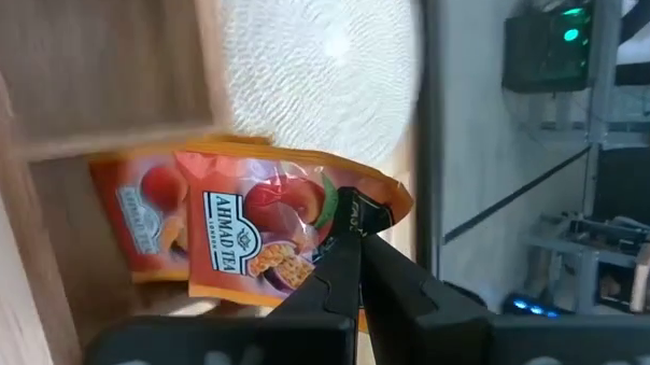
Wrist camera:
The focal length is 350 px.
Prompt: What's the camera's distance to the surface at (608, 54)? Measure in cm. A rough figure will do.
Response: About 217 cm

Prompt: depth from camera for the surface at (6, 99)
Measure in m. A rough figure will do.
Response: About 0.10 m

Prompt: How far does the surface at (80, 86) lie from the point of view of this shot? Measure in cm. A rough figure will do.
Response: About 15 cm

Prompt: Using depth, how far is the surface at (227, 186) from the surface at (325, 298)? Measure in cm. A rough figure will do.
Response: About 6 cm

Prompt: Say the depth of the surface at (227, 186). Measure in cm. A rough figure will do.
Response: About 11 cm

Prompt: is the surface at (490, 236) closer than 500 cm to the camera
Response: Yes

